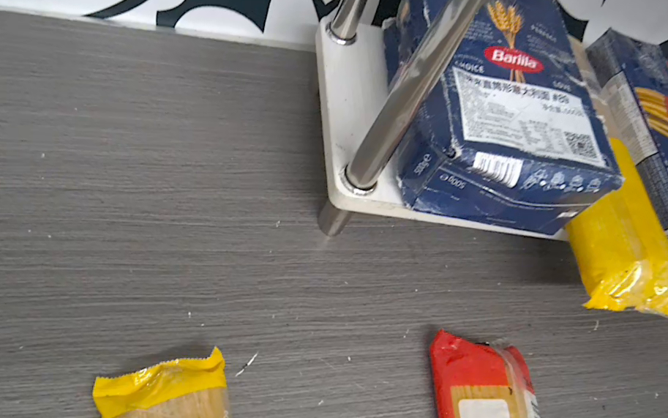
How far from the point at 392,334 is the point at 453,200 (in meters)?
0.113

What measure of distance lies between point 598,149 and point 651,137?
0.478 ft

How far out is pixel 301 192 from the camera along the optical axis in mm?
457

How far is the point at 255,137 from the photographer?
0.473 meters

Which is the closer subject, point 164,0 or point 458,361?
point 458,361

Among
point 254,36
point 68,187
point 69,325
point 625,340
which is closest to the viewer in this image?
point 69,325

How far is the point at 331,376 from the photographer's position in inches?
14.73

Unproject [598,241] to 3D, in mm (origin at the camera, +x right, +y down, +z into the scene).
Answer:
(205, 28, 427)

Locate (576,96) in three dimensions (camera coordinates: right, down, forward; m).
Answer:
(0.186, -0.079, 0.434)

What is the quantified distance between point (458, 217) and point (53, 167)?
0.326m

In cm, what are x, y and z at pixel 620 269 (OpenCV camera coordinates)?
(21.4, 4.6, 41.3)

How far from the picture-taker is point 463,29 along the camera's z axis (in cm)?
28.8

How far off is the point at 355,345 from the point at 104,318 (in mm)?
196

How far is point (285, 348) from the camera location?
1.221 ft

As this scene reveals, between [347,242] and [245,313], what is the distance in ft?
0.387

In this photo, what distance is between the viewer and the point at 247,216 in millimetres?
423

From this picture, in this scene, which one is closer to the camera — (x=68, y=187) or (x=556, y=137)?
(x=68, y=187)

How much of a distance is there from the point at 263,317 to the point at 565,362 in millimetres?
275

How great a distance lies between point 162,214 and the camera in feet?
1.290

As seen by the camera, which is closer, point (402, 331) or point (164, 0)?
point (402, 331)

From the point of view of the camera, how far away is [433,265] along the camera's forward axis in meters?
0.468

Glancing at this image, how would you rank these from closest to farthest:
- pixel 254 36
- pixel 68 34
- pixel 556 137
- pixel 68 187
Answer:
1. pixel 68 187
2. pixel 556 137
3. pixel 68 34
4. pixel 254 36

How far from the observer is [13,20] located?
1.450 ft
